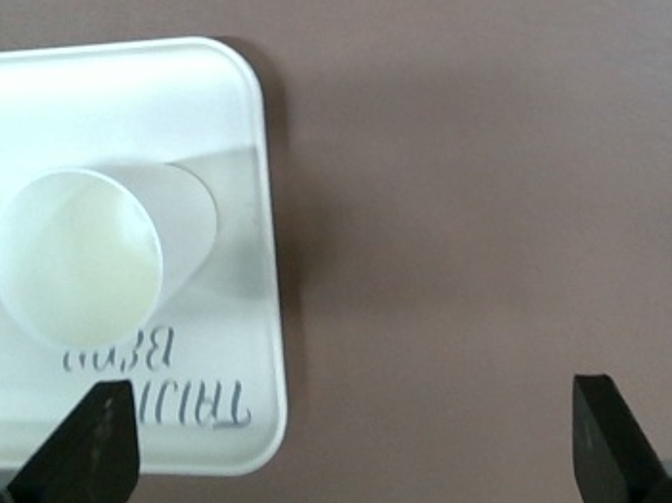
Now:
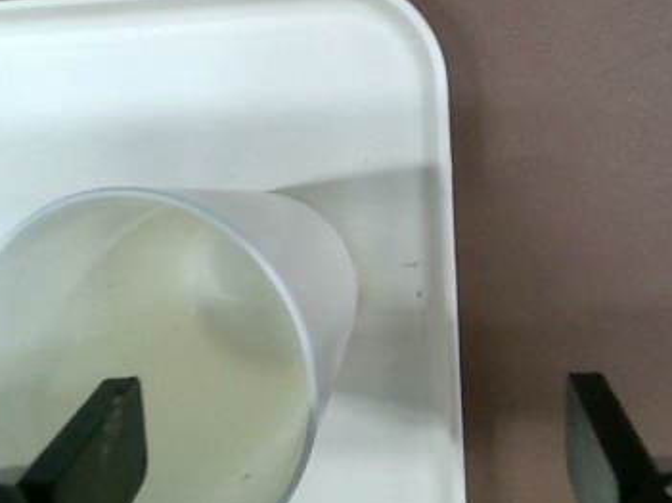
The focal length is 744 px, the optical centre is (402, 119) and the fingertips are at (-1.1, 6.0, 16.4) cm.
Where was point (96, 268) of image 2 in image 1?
[58, 213]
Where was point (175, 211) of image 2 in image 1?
[102, 181]
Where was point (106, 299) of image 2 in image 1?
[64, 229]
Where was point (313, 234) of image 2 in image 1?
[188, 190]
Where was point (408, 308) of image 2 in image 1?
[248, 229]
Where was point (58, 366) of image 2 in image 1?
[40, 266]
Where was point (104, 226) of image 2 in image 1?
[62, 190]
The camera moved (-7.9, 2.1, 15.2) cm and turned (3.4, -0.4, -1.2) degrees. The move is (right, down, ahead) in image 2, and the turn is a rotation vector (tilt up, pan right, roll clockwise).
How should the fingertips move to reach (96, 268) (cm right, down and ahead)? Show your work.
In image 1: (58, 213)
Lens distortion: small, but the parallax is too slight for a reliable depth
Depth by eye ≈ 18.9 cm
Right of the camera = (x − centre x) × depth / focal length = (96 − 402) × 18.9 / 744 = -7.8 cm
Down from the camera = (y − centre y) × depth / focal length = (268 − 119) × 18.9 / 744 = 3.8 cm
Offset = (right, down, depth) − fingertips = (-7.8, 3.8, 18.9) − (-1.1, 6.0, 16.4) = (-6.7, -2.2, 2.5) cm
Would the fingertips close on that exact spot? no
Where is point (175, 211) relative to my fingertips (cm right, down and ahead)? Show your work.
In image 1: (102, 181)
Lens distortion: too large to triangulate
Depth by eye ≈ 21.5 cm
Right of the camera = (x − centre x) × depth / focal length = (175 − 402) × 21.5 / 744 = -6.6 cm
Down from the camera = (y − centre y) × depth / focal length = (211 − 119) × 21.5 / 744 = 2.7 cm
Offset = (right, down, depth) − fingertips = (-6.6, 2.7, 21.5) − (-1.1, 6.0, 16.4) = (-5.5, -3.3, 5.1) cm
Would the fingertips close on that exact spot? no
